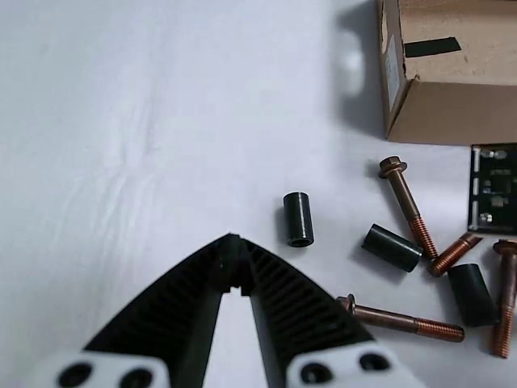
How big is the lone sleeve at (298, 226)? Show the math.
Actual span ~ 3.9 cm
Edge pixels: (295, 191), (301, 247)
Apparent span = sqrt((301 - 295)**2 + (247 - 191)**2) = 56 px
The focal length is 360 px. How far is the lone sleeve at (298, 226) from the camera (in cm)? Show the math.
Distance = focal length * actual span / apparent span = 360 * 3.9 / 56 = 25.1 cm
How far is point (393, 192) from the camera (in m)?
0.27
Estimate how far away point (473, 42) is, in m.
0.34
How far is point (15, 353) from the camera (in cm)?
22.6
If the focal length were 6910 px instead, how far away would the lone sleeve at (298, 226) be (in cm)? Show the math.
Distance = focal length * actual span / apparent span = 6910 * 3.9 / 56 = 481.2 cm
